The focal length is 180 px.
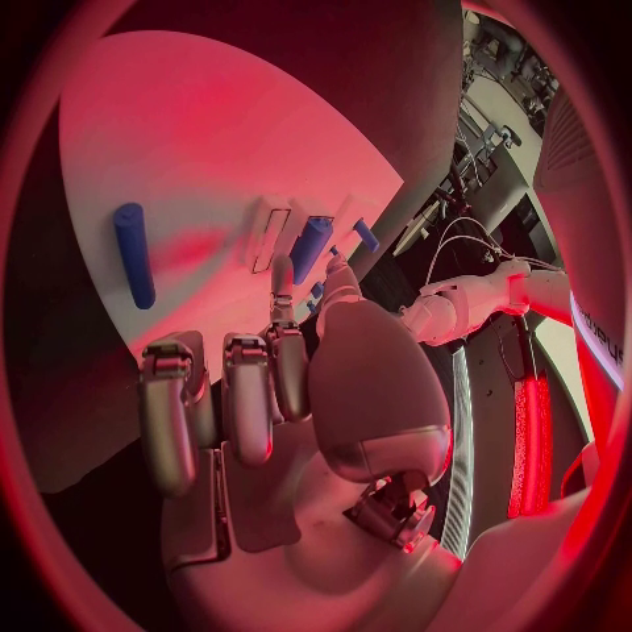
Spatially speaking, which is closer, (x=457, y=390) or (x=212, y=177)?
(x=212, y=177)

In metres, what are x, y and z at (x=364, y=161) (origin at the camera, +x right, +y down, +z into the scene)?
(0.054, -0.126, 0.149)

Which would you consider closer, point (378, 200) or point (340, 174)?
point (340, 174)

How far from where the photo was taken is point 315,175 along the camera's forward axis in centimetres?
12.6

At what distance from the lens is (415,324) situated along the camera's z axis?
0.320 meters

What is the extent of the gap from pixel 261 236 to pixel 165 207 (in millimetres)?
67

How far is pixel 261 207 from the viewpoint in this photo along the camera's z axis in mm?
111

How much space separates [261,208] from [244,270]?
5.8cm

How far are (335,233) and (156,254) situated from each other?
190 millimetres

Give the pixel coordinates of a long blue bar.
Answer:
[132,253]

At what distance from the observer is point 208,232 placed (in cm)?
9.8

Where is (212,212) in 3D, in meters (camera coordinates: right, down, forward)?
(-0.059, -0.050, 0.090)

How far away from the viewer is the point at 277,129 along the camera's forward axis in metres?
0.078

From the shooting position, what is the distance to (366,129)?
0.388 ft

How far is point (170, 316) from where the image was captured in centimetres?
11.9

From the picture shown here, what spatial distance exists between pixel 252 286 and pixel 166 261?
0.101m

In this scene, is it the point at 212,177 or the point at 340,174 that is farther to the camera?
the point at 340,174

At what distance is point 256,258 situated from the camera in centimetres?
13.5
